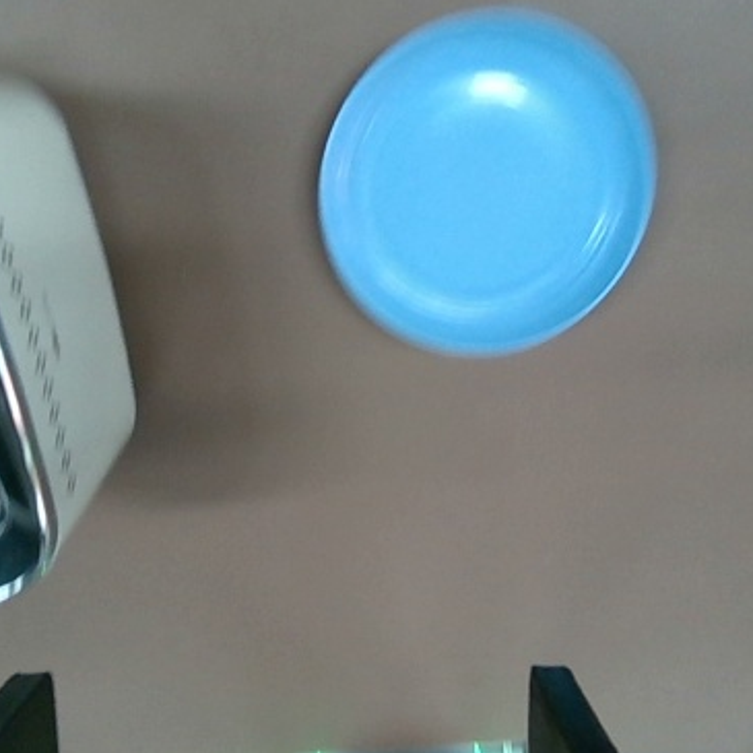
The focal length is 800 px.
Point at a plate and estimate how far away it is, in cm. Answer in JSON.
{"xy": [487, 174], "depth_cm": 48.8}
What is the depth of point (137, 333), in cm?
53.2
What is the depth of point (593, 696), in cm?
64.4
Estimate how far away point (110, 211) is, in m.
0.503
